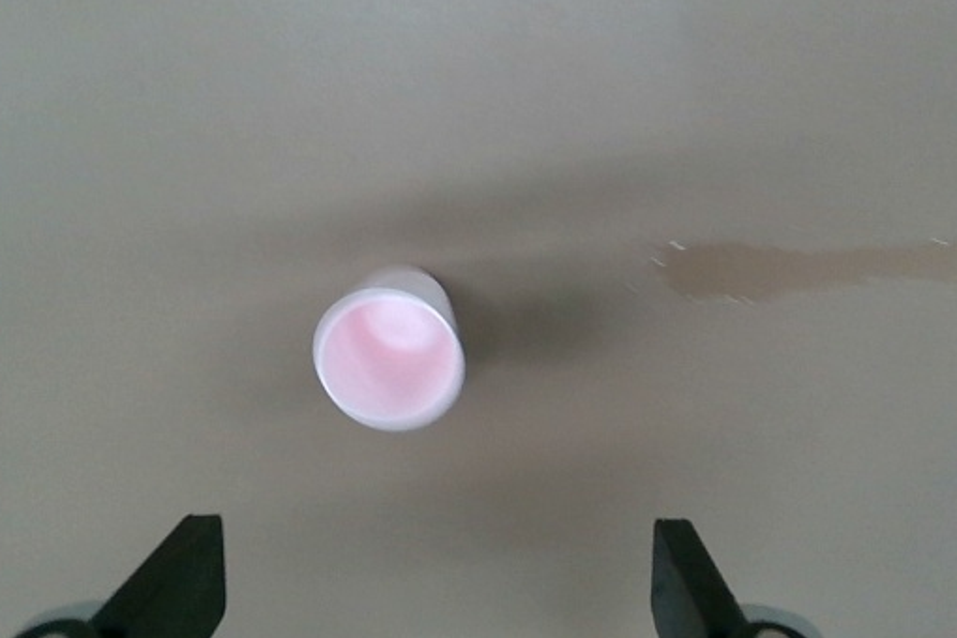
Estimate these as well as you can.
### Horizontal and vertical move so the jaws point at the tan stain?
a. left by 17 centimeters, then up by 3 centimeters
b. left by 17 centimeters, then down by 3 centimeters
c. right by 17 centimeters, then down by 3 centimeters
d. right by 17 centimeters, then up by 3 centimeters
d

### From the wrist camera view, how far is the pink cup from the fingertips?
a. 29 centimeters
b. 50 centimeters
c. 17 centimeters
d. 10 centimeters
a

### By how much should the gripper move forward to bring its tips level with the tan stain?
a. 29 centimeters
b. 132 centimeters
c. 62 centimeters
a

